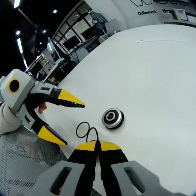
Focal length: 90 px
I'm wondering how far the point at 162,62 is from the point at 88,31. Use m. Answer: About 3.163 m.
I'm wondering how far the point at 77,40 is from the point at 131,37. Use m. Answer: About 2.312 m.
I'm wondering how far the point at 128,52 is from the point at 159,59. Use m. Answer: About 0.168 m.
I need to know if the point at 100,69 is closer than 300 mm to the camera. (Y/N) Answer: N.
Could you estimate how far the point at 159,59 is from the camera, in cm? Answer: About 20.1 cm.
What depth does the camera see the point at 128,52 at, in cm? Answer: About 33.3 cm.
